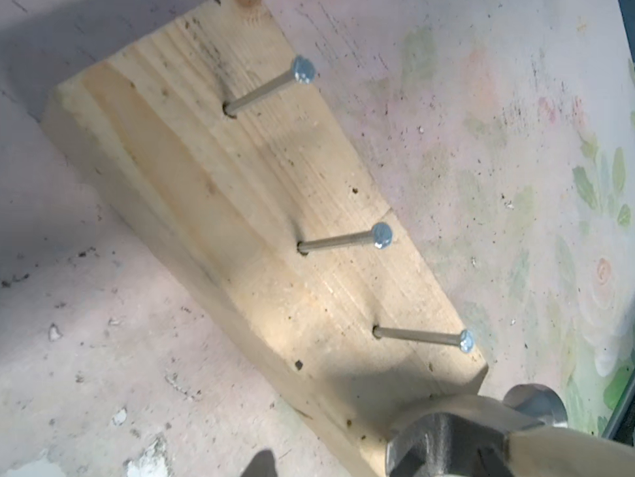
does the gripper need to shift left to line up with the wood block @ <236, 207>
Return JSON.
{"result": true}
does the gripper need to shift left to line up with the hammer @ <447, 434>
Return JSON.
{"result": false}
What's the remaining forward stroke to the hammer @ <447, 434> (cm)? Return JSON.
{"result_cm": 5.2}
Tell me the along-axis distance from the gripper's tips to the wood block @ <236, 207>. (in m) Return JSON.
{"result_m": 0.070}
